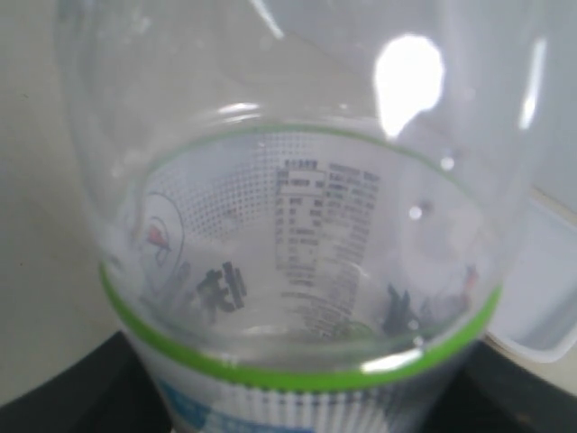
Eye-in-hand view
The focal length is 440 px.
> Distance from camera: which is greater, the spot at pixel 25,154 or the spot at pixel 32,55?
The spot at pixel 32,55
> Work out how far the spot at pixel 63,166 is from the camera's viewpoint. A rough figure will do.
28cm
> Report the point-to-point distance between the spot at pixel 63,166 and the spot at pixel 561,32. A rough figure will do.
37cm
> the spot at pixel 77,188 further from lens than the spot at pixel 561,32
True or false?
False
> Quick check: how far is the spot at pixel 66,321 from the spot at pixel 25,154? A rough figure will do.
13cm
> does the camera sit more than 30cm from the spot at pixel 66,321
True or false?
False
> camera to the spot at pixel 561,298 distance pls
A rough figure will do.
29cm
> Taking depth into account, what's the distance between the spot at pixel 77,188 and the spot at pixel 32,55? A rough figure will do.
19cm
